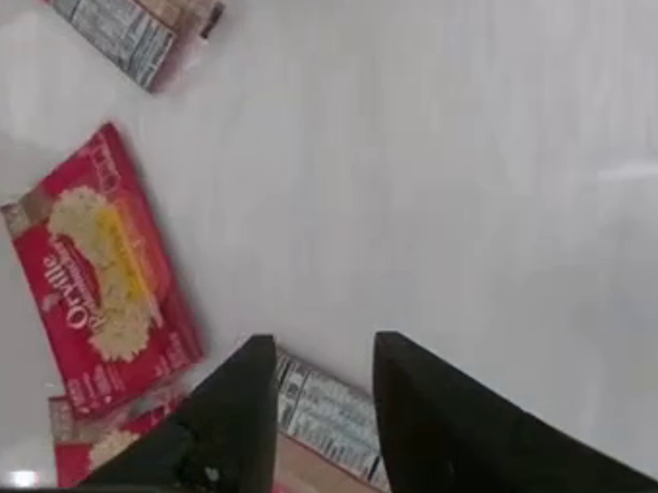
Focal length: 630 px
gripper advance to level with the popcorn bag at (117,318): 247 mm
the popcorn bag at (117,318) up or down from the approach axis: down
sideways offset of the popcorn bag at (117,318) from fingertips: left 98 mm
